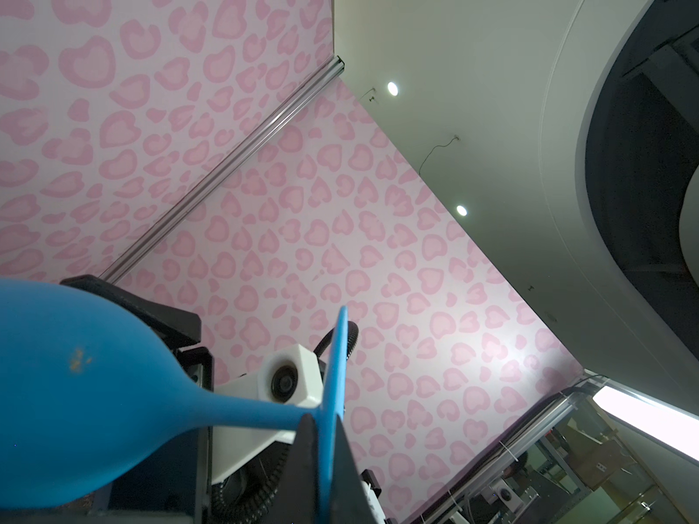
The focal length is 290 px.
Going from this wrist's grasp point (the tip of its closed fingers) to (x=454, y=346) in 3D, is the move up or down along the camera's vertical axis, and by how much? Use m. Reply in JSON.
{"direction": "down", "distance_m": 0.166}

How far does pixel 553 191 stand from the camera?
6.995ft

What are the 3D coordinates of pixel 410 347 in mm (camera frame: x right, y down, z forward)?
(163, 223, 836)

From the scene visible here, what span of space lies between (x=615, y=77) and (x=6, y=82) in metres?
2.439

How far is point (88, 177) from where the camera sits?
48.6cm

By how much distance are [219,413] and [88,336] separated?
4.9 centimetres

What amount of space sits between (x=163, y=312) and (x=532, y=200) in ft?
8.705

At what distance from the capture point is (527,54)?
163.6cm

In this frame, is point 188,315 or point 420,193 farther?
point 420,193

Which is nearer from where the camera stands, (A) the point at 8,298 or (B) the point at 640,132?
(A) the point at 8,298

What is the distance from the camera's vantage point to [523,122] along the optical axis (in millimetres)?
1936

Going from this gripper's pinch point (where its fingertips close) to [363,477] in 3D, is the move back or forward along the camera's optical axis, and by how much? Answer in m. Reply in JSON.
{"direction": "forward", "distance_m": 0.352}

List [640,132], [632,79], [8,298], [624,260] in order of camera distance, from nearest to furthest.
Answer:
1. [8,298]
2. [632,79]
3. [640,132]
4. [624,260]

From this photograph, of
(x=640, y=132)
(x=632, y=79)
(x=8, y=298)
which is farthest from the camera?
(x=640, y=132)

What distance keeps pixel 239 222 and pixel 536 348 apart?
87.3 cm

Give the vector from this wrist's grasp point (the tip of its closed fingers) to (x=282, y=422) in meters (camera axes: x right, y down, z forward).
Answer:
(-0.011, -0.002, 0.001)

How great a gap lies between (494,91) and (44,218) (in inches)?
88.59

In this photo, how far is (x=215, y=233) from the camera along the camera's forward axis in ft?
2.613

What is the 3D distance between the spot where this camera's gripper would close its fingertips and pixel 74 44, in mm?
520

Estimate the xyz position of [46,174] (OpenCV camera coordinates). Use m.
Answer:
(-0.490, -0.134, 0.421)

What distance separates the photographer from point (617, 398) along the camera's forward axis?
27.37 inches

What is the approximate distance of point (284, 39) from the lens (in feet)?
2.015

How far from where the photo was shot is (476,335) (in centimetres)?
84.6

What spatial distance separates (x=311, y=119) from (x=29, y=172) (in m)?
0.618

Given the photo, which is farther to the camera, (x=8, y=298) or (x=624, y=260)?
(x=624, y=260)

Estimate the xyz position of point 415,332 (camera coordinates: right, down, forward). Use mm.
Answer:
(176, 183, 838)

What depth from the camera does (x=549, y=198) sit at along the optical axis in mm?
2202
